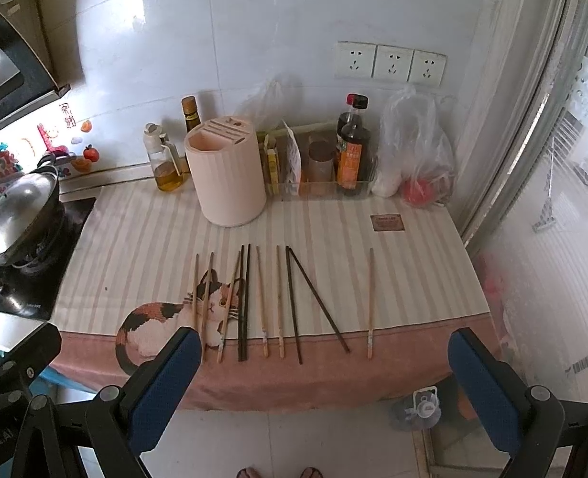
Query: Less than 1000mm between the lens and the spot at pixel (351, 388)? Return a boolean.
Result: True
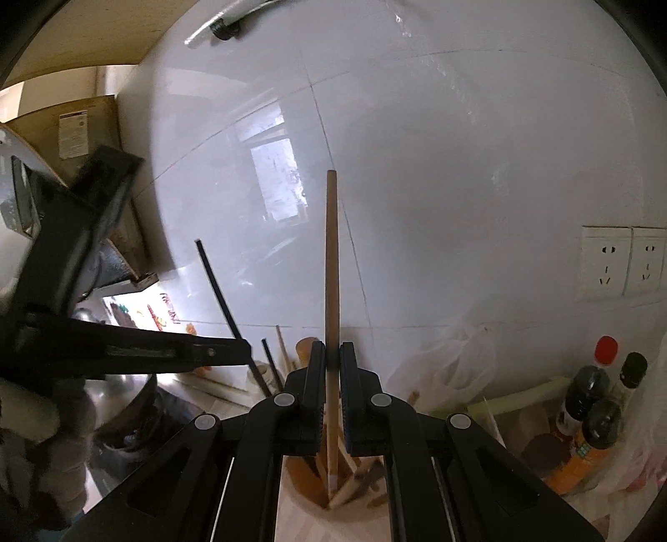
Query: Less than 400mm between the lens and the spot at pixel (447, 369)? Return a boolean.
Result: True
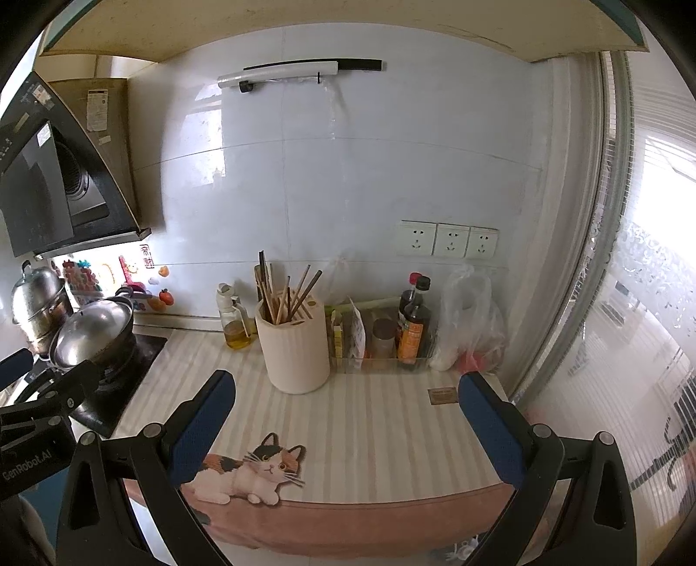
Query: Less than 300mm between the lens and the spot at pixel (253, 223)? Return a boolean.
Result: False
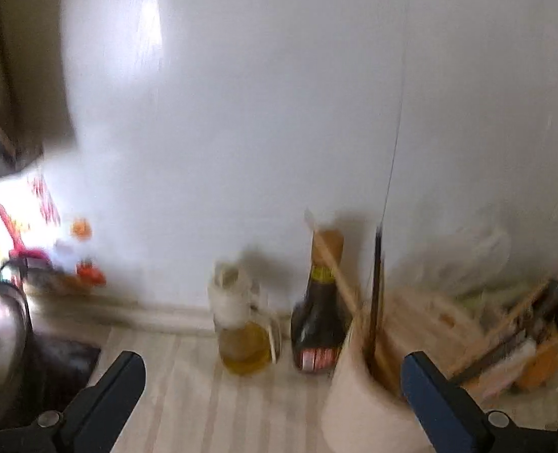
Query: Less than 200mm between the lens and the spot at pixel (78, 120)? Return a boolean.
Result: False
